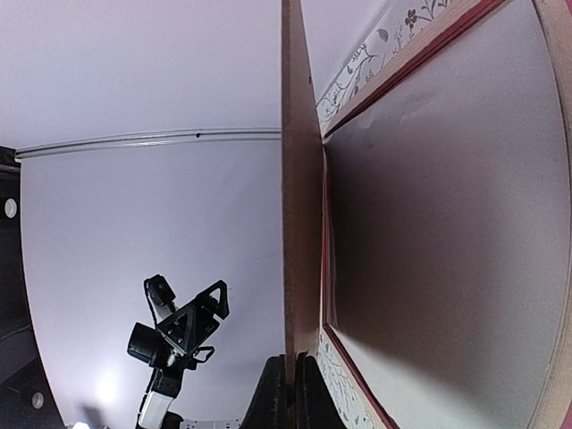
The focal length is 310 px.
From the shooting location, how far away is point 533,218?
113 millimetres

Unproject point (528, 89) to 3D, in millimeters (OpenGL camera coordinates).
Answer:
(116, 59, -107)

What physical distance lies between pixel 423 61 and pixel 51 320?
1.16 m

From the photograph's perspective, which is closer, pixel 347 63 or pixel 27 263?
pixel 347 63

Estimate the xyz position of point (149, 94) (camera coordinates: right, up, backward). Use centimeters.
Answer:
(-26.8, 23.0, -51.9)

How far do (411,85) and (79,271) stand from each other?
3.219ft

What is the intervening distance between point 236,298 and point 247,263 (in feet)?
0.35

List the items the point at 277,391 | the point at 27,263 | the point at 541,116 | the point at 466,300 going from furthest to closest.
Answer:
the point at 27,263
the point at 466,300
the point at 541,116
the point at 277,391

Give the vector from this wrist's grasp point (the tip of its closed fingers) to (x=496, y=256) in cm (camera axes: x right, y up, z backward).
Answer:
(11.2, 2.8, -4.5)

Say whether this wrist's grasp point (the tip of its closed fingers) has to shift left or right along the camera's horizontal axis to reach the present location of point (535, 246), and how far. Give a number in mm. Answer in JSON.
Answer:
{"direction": "right", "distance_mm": 116}

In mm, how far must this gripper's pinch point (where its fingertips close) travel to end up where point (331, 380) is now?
483

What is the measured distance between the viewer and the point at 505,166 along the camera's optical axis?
13.0cm

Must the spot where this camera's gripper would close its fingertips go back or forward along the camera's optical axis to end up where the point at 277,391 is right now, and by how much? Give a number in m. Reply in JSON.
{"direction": "back", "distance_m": 0.022}

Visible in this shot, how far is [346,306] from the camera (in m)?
0.40

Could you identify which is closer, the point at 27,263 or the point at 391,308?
the point at 391,308

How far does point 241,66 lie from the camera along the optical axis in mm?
442

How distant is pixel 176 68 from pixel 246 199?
469 mm

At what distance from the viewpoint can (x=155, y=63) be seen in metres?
0.40

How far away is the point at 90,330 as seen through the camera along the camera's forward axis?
0.79 meters

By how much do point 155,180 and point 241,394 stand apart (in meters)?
0.71

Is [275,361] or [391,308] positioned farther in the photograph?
[391,308]

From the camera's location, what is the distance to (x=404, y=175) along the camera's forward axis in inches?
9.51

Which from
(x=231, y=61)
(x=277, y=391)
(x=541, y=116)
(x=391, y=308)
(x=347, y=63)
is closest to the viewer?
(x=277, y=391)

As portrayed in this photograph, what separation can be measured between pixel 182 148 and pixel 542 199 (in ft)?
2.80

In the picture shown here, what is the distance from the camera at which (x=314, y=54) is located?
0.38 m

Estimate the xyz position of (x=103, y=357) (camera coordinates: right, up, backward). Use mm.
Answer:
(-603, -470, -793)

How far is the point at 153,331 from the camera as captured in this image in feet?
1.64
